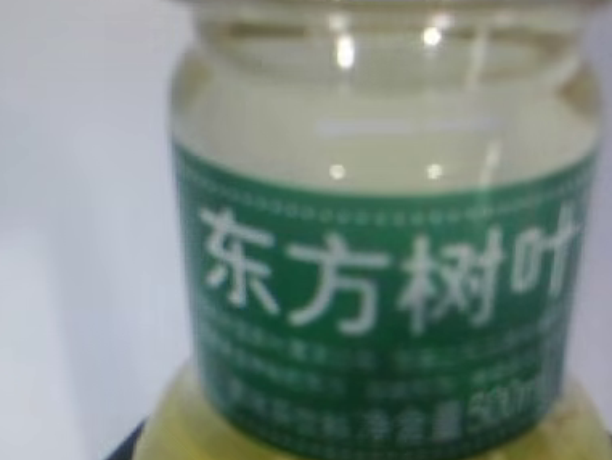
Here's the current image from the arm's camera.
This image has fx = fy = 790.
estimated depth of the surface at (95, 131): 193 mm
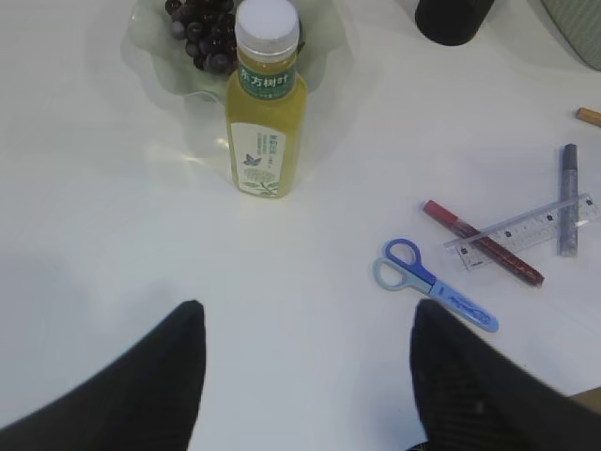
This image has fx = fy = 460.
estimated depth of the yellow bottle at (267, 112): 336 mm
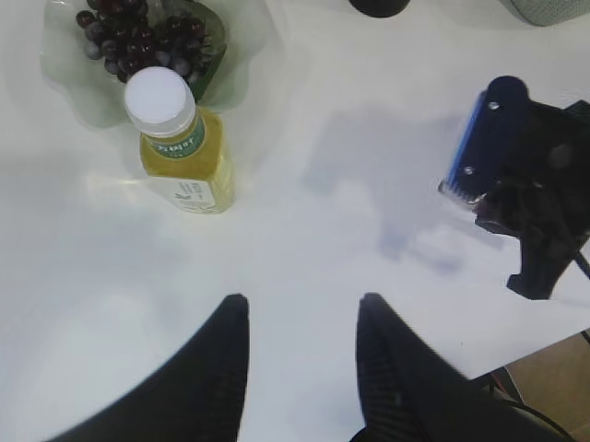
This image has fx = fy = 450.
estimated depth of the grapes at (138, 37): 450 mm
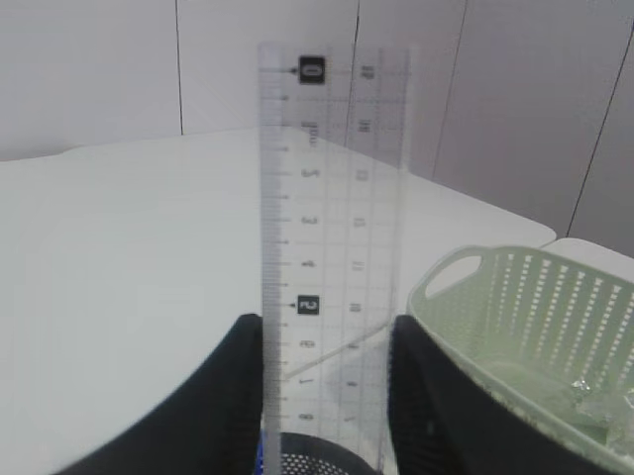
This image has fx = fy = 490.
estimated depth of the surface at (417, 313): 283 mm
